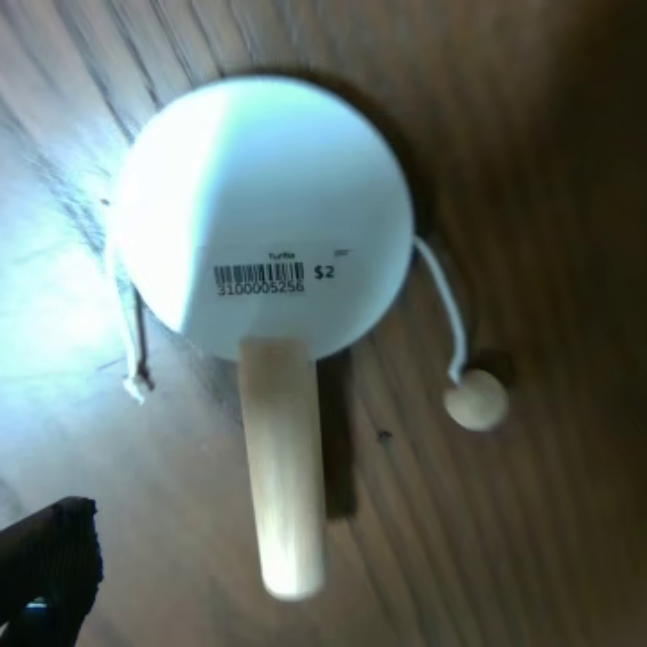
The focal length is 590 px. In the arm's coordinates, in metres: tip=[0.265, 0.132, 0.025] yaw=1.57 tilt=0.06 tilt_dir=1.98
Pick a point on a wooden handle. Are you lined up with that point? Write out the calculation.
Wooden handle: at (279, 371)
Spot straight below the gripper: (354, 408)
Gap right in the image ~ -0.015 m
Gap up in the image ~ 0.017 m
Image right, in the arm's axes = (cos(yaw), sin(yaw)) = (cos(1.57), sin(1.57)) = (0.001, 1.000)
Image up, in the arm's axes = (-sin(yaw), cos(yaw)) = (-1.000, 0.001)
Move = gap right * image right + gap up * image up = -0.015 * (0.001, 1.000) + 0.017 * (-1.000, 0.001) = (-0.017, -0.015) m
Target = tip + move = (0.265, 0.132) + (-0.017, -0.015) = (0.248, 0.117) m
Distance to move = sqrt((-0.017)**2 + (-0.015)**2) = 0.023 m
Lined up (within 0.02 m)? 0.023 >= 0.02, so no
